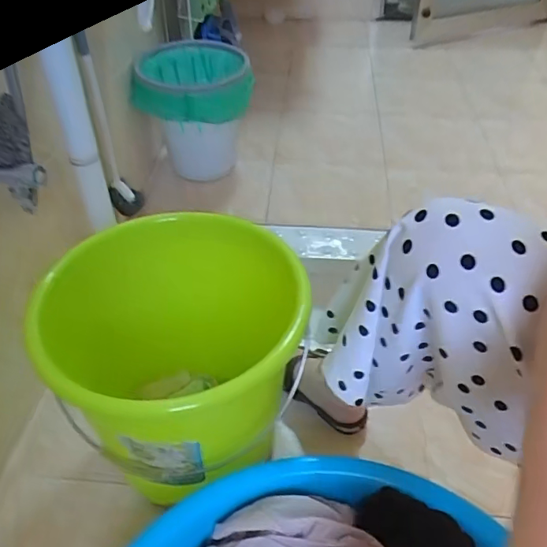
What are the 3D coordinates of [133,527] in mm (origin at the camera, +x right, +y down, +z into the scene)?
(-189, 344, 679)

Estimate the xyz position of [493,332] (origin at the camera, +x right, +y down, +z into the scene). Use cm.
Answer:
(17.1, 4.6, 38.9)

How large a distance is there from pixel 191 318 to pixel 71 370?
0.604 ft

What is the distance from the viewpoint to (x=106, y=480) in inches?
28.40

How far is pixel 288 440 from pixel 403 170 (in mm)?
934

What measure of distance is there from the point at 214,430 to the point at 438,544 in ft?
0.843

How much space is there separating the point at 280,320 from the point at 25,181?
1.268 ft

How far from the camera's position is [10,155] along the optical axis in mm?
622

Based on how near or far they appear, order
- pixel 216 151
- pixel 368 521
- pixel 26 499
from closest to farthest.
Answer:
pixel 368 521, pixel 26 499, pixel 216 151

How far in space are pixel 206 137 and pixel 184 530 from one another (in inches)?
34.03

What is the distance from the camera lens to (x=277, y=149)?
1428 mm

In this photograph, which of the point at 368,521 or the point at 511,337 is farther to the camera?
the point at 368,521

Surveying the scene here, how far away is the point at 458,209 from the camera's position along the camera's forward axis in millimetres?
398

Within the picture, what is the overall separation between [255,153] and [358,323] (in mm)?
934

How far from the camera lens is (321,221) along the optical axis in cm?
133.9

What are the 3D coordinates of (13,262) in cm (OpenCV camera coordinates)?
(-37.2, -1.5, 71.9)

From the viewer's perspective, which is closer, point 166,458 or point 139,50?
point 166,458

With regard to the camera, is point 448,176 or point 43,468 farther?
point 448,176

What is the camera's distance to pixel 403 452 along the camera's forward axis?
2.527ft

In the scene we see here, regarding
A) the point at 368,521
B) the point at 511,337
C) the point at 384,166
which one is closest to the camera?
the point at 511,337

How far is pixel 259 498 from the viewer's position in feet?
1.790

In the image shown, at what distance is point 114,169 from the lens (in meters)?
1.036

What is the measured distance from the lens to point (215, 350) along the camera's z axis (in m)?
0.760
